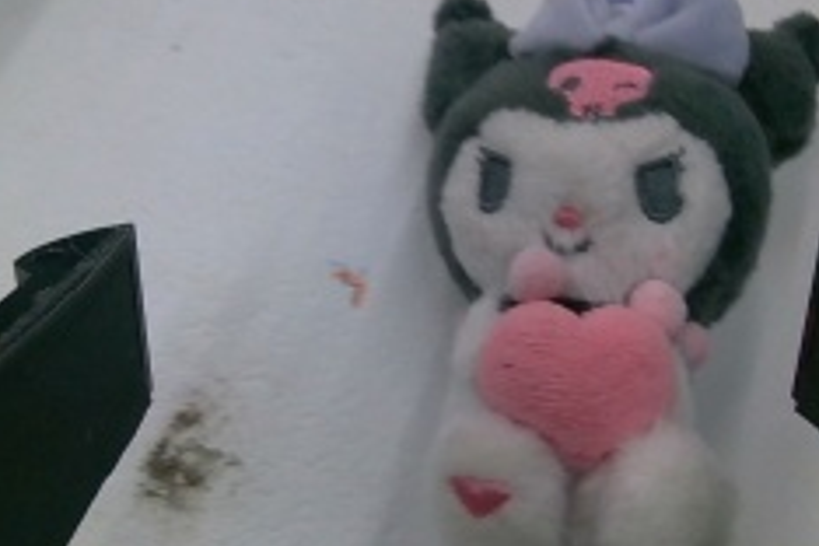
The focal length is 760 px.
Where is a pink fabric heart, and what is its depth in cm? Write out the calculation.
Position in the image: (572, 369)
Opposite edges: (485, 396), (672, 370)
Size in the image = sqrt((672 - 485)^2 + (396 - 370)^2) = 189 px
Actual size ≈ 2.8 cm
Depth = focal length * actual size / size in the image = 760 * 2.8 / 189 = 11.3 cm
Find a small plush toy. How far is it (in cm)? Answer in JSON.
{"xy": [621, 113], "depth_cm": 13.2}
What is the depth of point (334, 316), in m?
0.180
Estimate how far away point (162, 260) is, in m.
0.193
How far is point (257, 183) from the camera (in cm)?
19.9
